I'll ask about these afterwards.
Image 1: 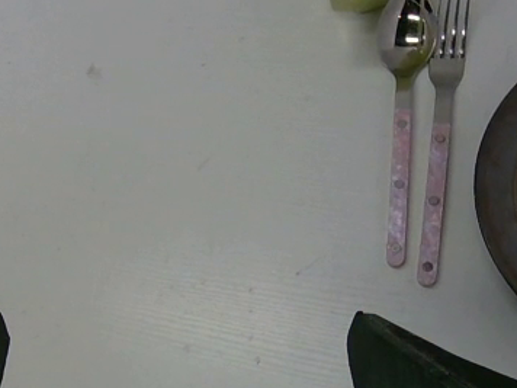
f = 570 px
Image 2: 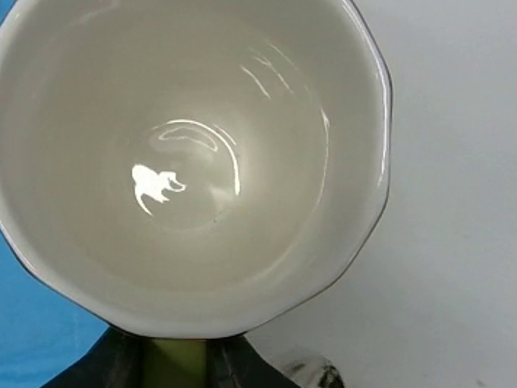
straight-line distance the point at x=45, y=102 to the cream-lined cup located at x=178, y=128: 3 cm
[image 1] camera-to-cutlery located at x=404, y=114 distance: 44 cm
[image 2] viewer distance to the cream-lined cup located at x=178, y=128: 14 cm
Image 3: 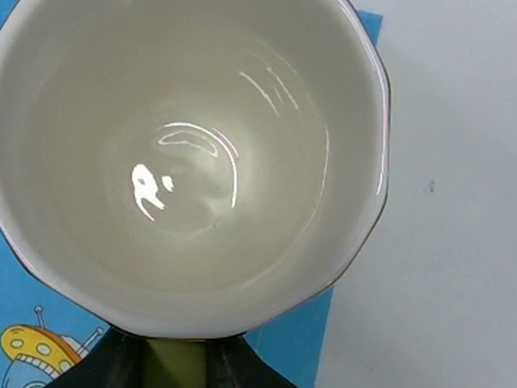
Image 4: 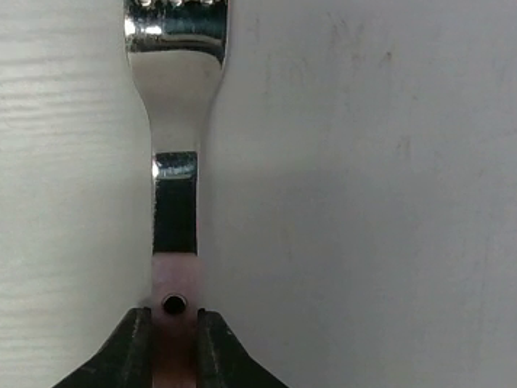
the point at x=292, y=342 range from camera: 16 cm
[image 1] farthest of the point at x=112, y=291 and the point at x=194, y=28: The point at x=194, y=28
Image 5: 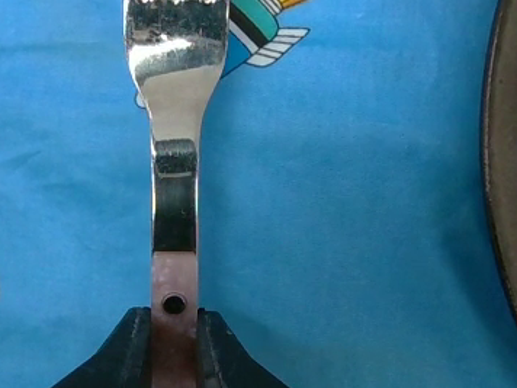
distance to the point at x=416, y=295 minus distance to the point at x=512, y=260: 3 cm
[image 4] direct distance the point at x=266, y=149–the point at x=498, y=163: 6 cm
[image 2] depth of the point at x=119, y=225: 13 cm
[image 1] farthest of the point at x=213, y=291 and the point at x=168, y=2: The point at x=168, y=2
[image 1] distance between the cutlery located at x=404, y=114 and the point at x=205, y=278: 19 cm
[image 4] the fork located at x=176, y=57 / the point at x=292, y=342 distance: 8 cm
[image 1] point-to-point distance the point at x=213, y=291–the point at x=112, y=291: 8 cm
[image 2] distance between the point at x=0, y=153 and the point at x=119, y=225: 3 cm
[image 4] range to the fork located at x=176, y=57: 13 cm
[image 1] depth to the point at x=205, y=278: 42 cm
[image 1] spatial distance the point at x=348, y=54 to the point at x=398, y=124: 8 cm
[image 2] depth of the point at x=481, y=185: 27 cm
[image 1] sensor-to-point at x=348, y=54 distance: 47 cm
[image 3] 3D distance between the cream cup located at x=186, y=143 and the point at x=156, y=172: 1 cm
